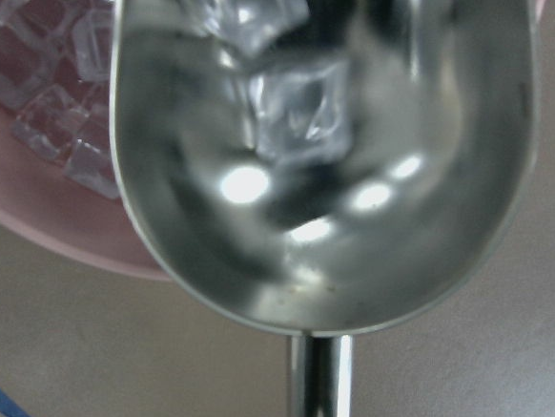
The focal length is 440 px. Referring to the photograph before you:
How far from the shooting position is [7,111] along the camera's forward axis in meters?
0.153

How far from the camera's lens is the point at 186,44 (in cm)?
11.9

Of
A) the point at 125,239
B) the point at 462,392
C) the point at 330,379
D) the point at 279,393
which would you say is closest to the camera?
the point at 330,379

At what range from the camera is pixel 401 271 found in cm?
11.5

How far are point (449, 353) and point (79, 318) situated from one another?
0.226 meters

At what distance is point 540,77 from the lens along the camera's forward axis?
0.812 ft

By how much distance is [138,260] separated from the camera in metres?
0.134

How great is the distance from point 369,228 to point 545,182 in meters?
0.200

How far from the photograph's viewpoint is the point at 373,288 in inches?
4.46

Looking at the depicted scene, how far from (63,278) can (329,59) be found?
0.182m

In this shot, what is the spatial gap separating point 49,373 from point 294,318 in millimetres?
196

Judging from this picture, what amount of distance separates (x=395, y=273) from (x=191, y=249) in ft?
0.176

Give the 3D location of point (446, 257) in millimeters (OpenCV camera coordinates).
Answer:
(44, 13, 115)

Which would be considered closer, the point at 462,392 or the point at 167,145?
the point at 167,145

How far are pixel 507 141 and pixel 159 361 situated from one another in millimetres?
212

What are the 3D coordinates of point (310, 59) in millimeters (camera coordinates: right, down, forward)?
(9, -40, 118)

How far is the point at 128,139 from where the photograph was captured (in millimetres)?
116

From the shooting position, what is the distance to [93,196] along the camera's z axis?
0.517 ft

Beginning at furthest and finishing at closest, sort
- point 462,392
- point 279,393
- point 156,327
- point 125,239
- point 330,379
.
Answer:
point 462,392 > point 279,393 > point 156,327 > point 125,239 > point 330,379

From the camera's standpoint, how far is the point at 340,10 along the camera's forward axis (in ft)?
0.382

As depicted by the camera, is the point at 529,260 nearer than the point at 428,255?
No

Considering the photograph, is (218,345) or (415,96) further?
(218,345)

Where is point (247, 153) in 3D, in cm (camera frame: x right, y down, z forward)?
(-0.8, -1.5, 12.2)
